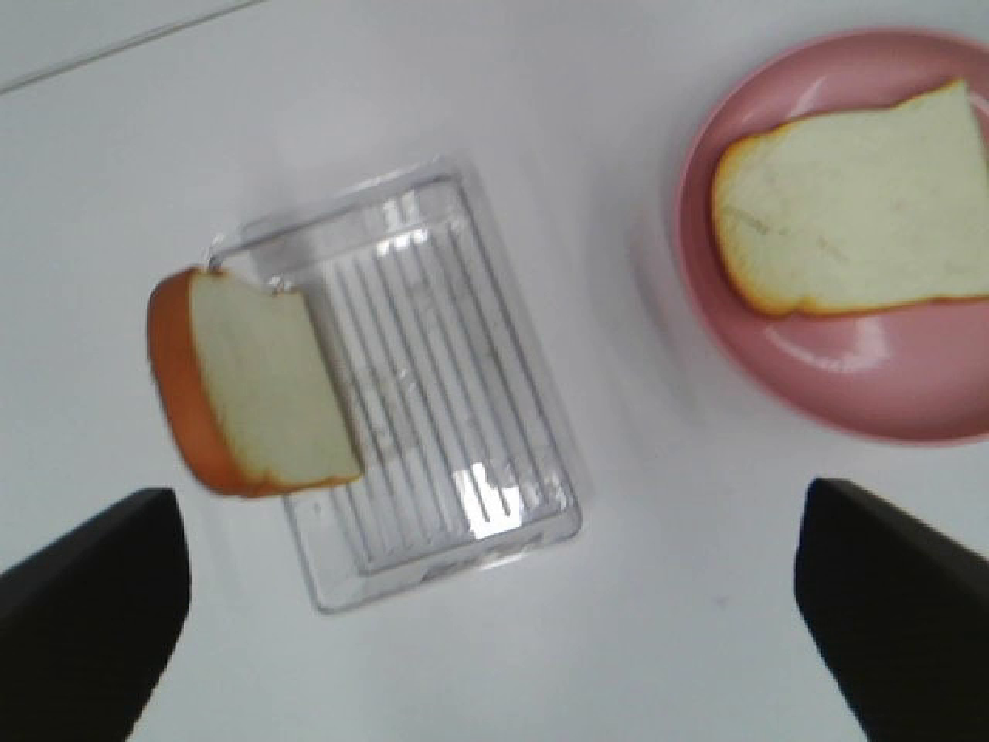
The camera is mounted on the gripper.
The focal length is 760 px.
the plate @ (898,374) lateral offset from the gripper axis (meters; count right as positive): 0.205
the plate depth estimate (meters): 0.381
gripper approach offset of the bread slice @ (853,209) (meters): 0.266
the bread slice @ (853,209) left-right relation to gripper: right
